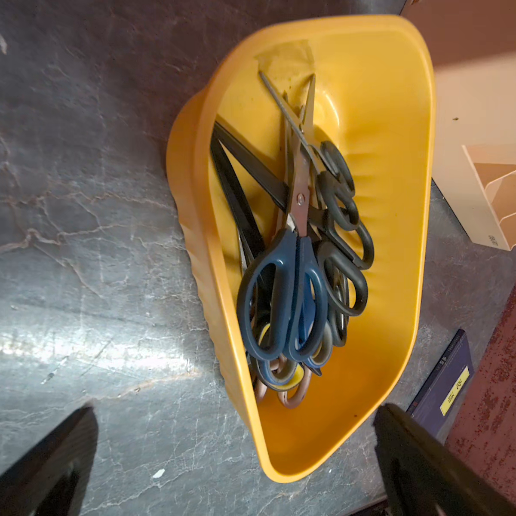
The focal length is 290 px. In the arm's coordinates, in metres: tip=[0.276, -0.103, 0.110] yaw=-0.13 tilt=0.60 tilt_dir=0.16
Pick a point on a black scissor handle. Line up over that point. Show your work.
Black scissor handle: pixel (331, 259)
Where the gripper would land: (145, 302)
Offset right in the picture ≈ 0.117 m
Offset up in the picture ≈ 0.015 m
Picture right, in the arm's axes = (cos(yaw), sin(yaw)) = (cos(-0.13), sin(-0.13)) = (0.992, -0.130)
Picture up, in the arm's axes = (-sin(yaw), cos(yaw)) = (0.130, 0.992)
Move = offset right · picture right + offset up · picture up = 0.117 · (0.992, -0.130) + 0.015 · (0.130, 0.992) = (0.118, 0.000) m
Goal = tip + move = (0.276, -0.103) + (0.118, 0.000) = (0.394, -0.103) m
Length of the move = √(0.118² + 0.000²) = 0.118 m
Lined up before the move (within 0.02 m)? 0.118 ≥ 0.02, so no
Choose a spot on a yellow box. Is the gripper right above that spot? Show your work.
Yellow box: pixel (366, 54)
Where the gripper would land: (145, 302)
Offset right in the picture ≈ 0.117 m
Offset up in the picture ≈ 0.127 m
Picture right, in the arm's axes = (cos(yaw), sin(yaw)) = (cos(-0.13), sin(-0.13)) = (0.992, -0.130)
Picture up, in the arm's axes = (-sin(yaw), cos(yaw)) = (0.130, 0.992)
Move = offset right · picture right + offset up · picture up = 0.117 · (0.992, -0.130) + 0.127 · (0.130, 0.992) = (0.133, 0.111) m
Goal = tip + move = (0.276, -0.103) + (0.133, 0.111) = (0.409, 0.008) m
Length of the move = √(0.133² + 0.111²) = 0.173 m
Lined up (within 0.02 m)? 0.173 ≥ 0.02, so no
